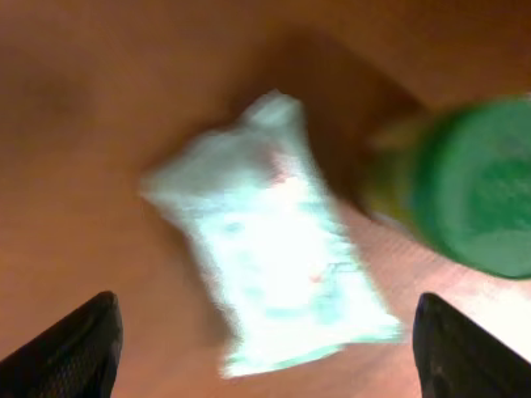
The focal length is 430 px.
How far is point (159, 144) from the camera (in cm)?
21.1
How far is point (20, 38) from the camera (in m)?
0.203
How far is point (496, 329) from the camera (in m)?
0.234
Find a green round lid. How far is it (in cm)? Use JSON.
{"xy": [511, 168], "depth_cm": 14.3}
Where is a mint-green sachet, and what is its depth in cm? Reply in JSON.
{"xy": [237, 193], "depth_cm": 18.8}
